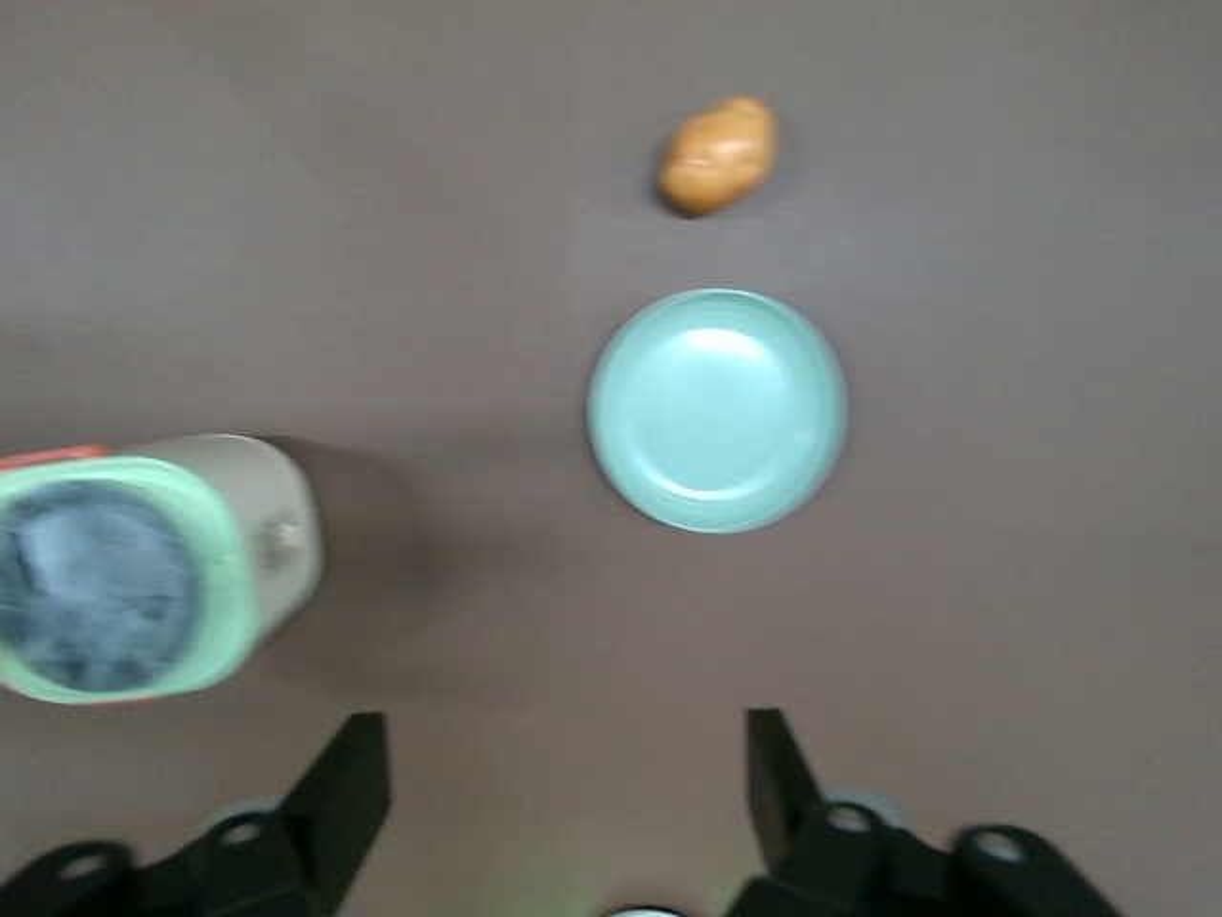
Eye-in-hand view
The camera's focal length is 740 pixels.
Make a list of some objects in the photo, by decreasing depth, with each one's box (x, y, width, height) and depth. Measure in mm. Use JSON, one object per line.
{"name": "turquoise plate", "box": [588, 288, 258, 245], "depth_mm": 612}
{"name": "brown potato", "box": [659, 97, 120, 119], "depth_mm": 535}
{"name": "white and green container", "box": [0, 434, 323, 271], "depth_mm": 501}

